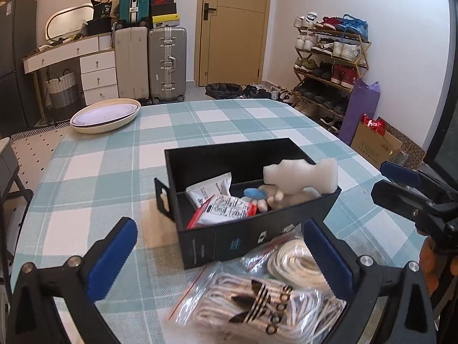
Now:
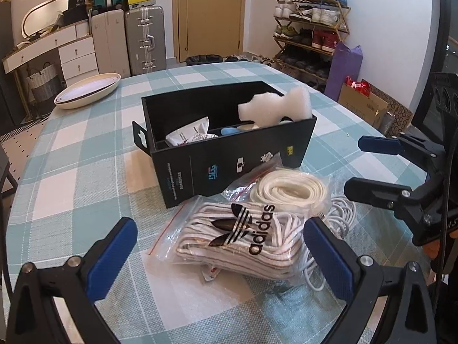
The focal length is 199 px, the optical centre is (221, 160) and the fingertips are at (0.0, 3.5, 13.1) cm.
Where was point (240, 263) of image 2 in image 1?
[255, 337]
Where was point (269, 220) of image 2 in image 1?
[287, 301]
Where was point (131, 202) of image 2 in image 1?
[149, 258]
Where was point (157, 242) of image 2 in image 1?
[176, 308]
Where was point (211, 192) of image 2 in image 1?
[230, 258]
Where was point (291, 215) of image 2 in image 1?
[306, 296]
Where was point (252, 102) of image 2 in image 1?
[279, 167]
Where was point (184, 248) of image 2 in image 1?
[203, 317]
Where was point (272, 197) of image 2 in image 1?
[289, 270]
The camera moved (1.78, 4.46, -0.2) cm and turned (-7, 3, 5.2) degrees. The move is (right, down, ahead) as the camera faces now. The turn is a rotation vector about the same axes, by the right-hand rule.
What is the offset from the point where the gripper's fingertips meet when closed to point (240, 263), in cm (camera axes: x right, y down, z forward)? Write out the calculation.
Same point in image 1: (255, 337)
Lens distortion: too large to triangulate
Depth ≈ 11.9 cm
Right of the camera ≈ 1.3 cm
Down from the camera ≈ 6.8 cm
Offset = (right, down, depth) - fingertips = (1.3, 6.8, 11.9) - (0.0, 3.5, 13.1) = (1.3, 3.3, -1.2) cm
Between the fingers? no
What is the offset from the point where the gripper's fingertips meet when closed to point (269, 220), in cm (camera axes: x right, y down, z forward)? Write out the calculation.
Same point in image 1: (287, 301)
Lens distortion: too large to triangulate
Depth ≈ 13.2 cm
Right of the camera ≈ 3.4 cm
Down from the camera ≈ 4.1 cm
Offset = (right, down, depth) - fingertips = (3.4, 4.1, 13.2) - (0.0, 3.5, 13.1) = (3.4, 0.6, 0.1) cm
Between the fingers? maybe
